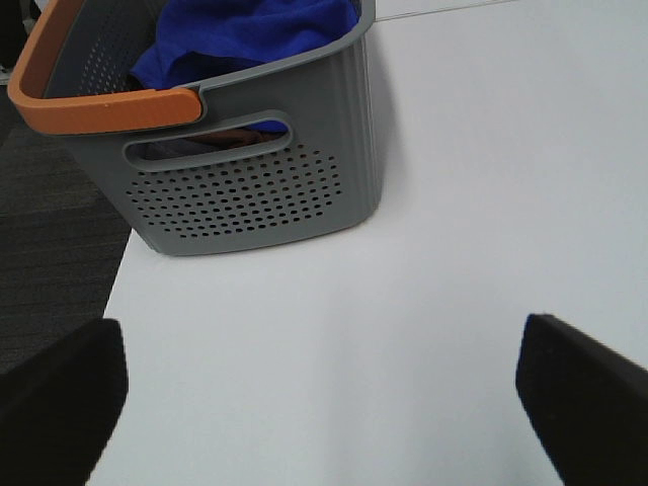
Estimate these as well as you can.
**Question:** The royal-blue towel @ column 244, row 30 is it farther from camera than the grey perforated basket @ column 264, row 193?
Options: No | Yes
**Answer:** Yes

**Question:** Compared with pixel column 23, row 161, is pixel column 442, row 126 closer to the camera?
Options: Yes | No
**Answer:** Yes

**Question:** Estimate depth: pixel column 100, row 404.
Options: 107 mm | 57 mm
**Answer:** 107 mm

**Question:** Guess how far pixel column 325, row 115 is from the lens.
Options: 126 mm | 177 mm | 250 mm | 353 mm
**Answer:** 353 mm

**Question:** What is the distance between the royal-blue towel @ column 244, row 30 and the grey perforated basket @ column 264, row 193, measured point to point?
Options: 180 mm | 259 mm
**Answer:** 259 mm

